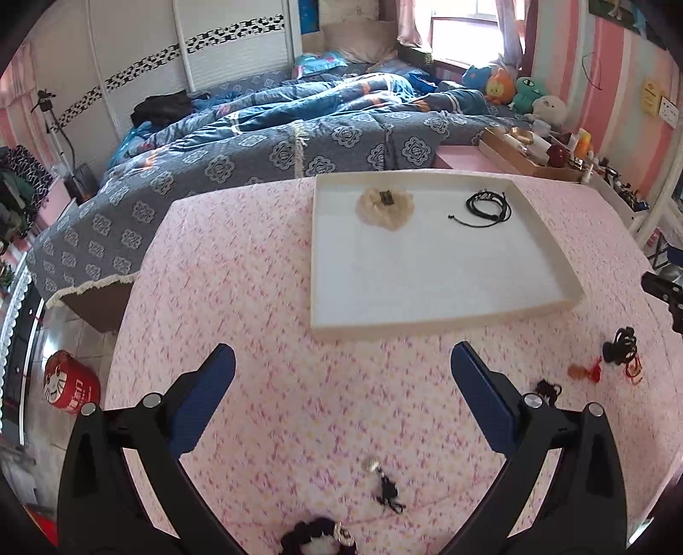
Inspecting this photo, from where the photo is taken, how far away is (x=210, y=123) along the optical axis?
1.128m

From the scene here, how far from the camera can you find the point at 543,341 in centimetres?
22.5

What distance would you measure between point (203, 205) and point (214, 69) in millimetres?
2307

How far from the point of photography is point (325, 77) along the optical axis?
5.341 feet

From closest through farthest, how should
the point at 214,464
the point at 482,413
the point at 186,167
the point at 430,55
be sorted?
the point at 482,413, the point at 214,464, the point at 186,167, the point at 430,55

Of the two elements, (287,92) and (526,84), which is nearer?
(526,84)

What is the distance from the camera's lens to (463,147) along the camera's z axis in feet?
2.275

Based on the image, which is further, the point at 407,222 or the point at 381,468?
the point at 407,222

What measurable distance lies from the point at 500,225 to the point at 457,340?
8.19 inches

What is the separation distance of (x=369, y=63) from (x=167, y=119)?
1.698 m

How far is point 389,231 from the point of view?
0.331 meters

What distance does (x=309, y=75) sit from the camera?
1.664m

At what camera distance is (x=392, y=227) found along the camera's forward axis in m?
0.335

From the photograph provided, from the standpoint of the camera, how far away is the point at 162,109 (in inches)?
53.77

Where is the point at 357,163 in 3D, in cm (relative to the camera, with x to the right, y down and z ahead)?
(4.5, -30.2, 69.2)

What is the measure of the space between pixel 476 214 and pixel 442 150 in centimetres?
42.3

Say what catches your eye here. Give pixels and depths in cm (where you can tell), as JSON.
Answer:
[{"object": "small black charm", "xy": [386, 490], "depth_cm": 15.1}, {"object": "black cord bracelet", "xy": [487, 205]}, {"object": "white tray", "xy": [444, 328], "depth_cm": 23.6}, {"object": "blue patterned quilt", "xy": [273, 144], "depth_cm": 60.7}, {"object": "red tin", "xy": [71, 389]}]

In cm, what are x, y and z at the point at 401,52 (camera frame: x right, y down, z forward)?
(50.0, -182.4, 158.5)
